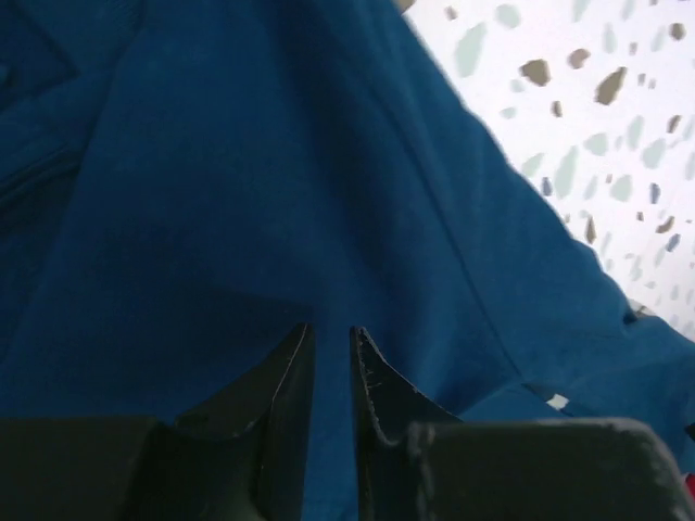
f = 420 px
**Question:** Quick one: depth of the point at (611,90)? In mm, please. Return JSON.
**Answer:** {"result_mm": 220}

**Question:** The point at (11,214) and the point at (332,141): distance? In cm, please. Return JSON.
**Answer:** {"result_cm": 9.4}

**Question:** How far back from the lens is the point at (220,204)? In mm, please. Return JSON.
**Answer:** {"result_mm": 133}

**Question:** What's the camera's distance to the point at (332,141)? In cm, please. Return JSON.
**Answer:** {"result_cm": 14.4}

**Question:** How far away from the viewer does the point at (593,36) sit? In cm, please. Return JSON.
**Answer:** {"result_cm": 20.2}

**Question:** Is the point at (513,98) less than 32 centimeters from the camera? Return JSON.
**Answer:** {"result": true}

